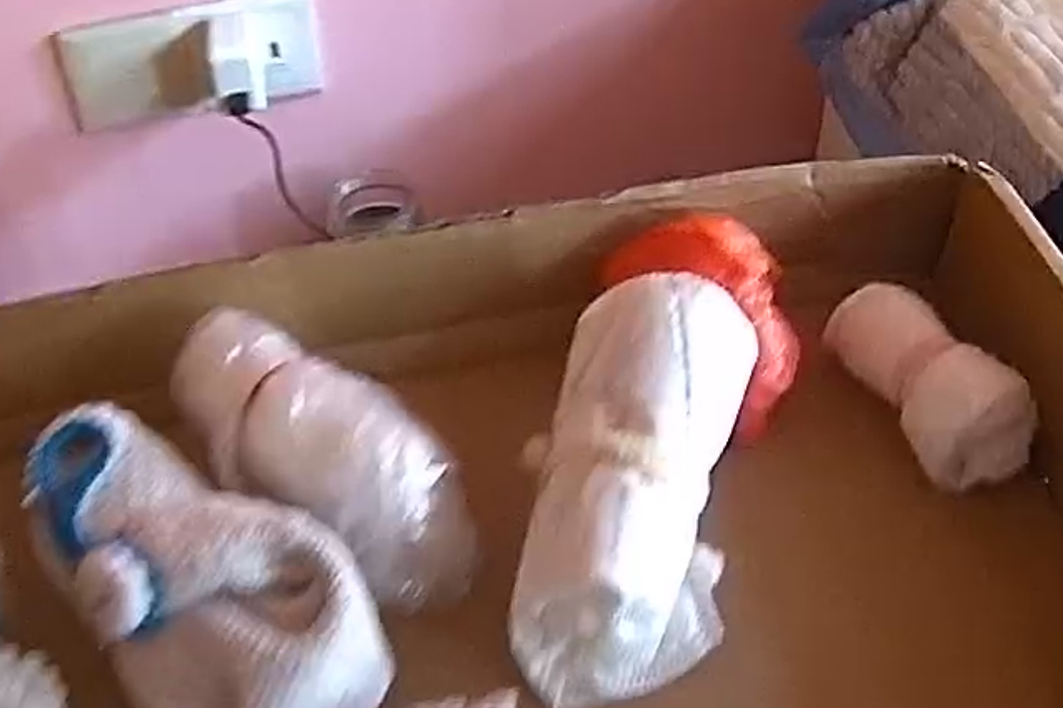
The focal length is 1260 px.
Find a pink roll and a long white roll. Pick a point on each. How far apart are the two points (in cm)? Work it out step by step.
Pink roll: at (937, 377), depth ≈ 28.5 cm
Long white roll: at (633, 495), depth ≈ 25.0 cm
Offset in the image plane ≈ 8.5 cm
Depth offset = 28.5 - 25.0 = 3.5 cm
Straight-line distance = √(offset in the image plane² + depth offset²) = √(8.5² + 3.5²) = 9.2 cm
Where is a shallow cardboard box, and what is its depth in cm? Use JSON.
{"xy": [1043, 344], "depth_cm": 28.7}
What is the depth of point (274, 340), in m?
0.286
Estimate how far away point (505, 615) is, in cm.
27.9
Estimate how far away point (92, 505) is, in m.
0.256
